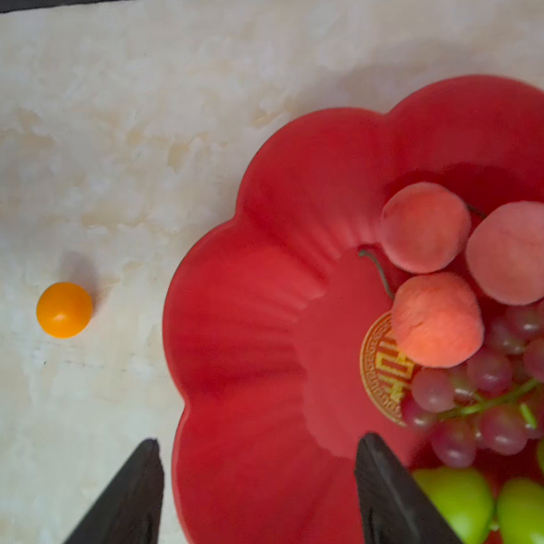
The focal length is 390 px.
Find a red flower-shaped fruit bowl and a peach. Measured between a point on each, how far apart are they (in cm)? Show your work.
Red flower-shaped fruit bowl: at (275, 305), depth ~ 22.3 cm
Peach: at (424, 215), depth ~ 18.6 cm
Offset in the image plane ~ 8.4 cm
Depth offset = 22.3 - 18.6 = 3.7 cm
Straight-line distance = sqrt(offset in the image plane**2 + depth offset**2) = sqrt(8.4**2 + 3.7**2) = 9.2 cm
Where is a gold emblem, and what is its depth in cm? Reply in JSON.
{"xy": [386, 365], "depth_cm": 21.1}
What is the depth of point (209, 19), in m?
0.279
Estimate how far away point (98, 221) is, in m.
0.271
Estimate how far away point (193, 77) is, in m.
0.274
